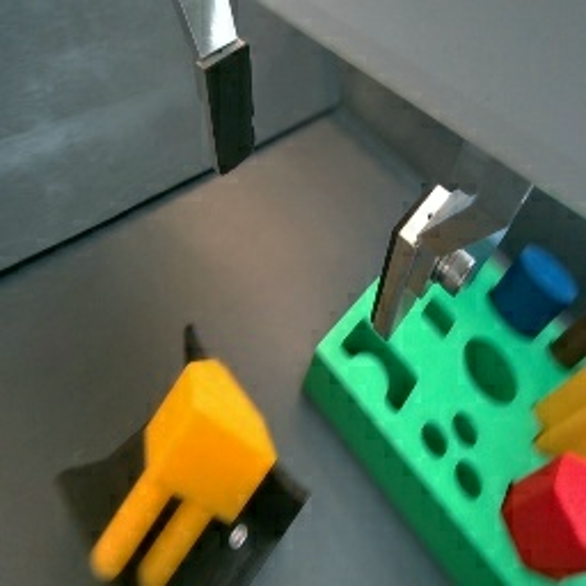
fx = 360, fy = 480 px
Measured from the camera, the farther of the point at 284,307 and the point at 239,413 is the point at 284,307.
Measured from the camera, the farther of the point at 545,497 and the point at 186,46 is the point at 186,46.
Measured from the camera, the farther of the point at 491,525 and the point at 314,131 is the point at 314,131.
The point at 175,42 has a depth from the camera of forty-one centimetres.
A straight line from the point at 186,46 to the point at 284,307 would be twenty-six centimetres long.
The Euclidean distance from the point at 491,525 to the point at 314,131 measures forty-four centimetres.
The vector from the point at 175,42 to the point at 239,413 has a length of thirty-five centimetres.
